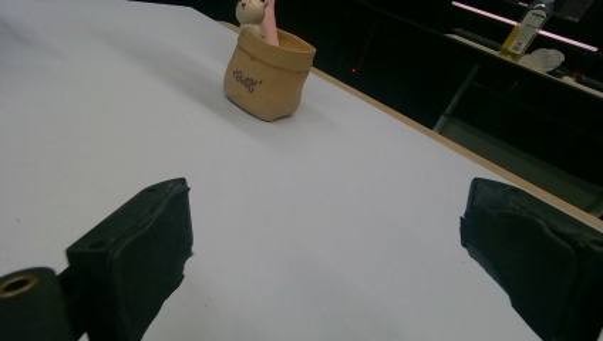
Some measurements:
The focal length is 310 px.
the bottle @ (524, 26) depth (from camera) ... 104.8 centimetres
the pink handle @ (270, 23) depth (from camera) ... 30.7 centimetres
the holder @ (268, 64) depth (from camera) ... 29.0 centimetres
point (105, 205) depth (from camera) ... 17.9 centimetres
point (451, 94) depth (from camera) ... 154.3 centimetres
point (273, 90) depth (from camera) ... 30.4 centimetres
